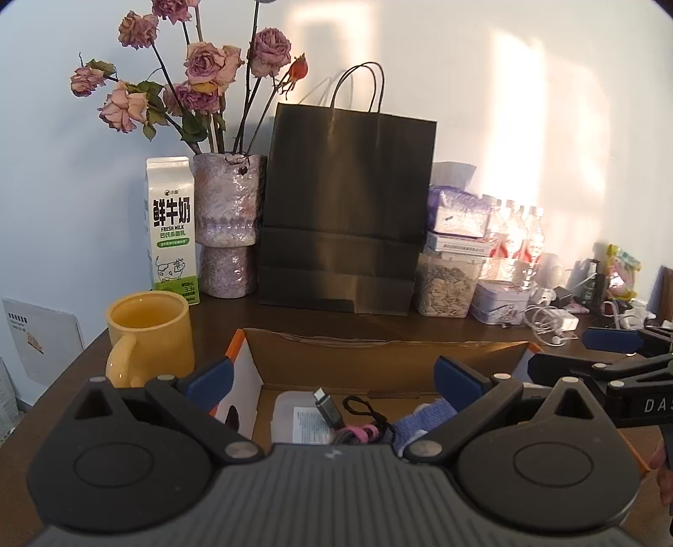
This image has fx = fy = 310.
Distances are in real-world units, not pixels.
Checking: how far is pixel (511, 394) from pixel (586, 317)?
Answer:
Close to 78 centimetres.
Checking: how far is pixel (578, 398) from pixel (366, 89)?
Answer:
Close to 59 centimetres.
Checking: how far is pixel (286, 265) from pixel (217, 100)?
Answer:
Close to 28 centimetres.
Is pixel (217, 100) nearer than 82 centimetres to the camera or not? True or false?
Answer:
True.
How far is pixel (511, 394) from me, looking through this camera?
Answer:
Its depth is about 8 centimetres.
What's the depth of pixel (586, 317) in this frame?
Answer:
Roughly 59 centimetres.
